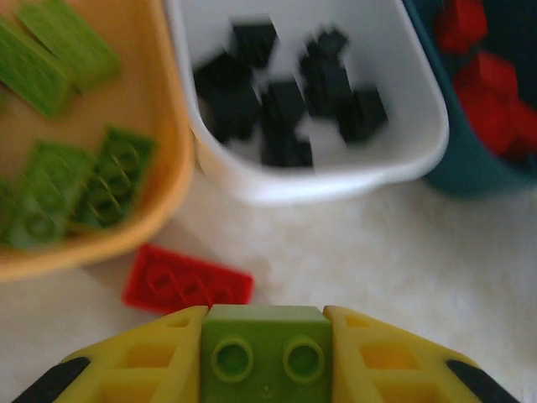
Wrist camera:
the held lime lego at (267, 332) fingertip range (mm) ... 22
